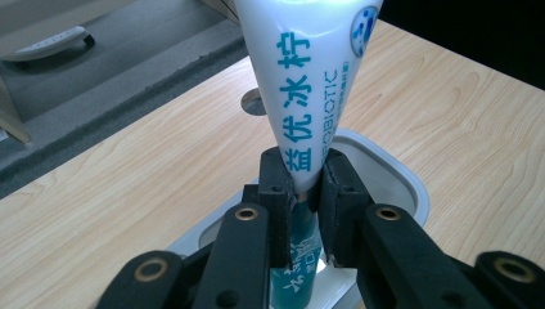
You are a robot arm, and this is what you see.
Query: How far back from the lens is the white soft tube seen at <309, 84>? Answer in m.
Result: 0.068
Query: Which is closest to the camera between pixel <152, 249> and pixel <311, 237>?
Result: pixel <311, 237>
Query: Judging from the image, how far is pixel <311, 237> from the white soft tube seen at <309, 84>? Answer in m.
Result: 0.063
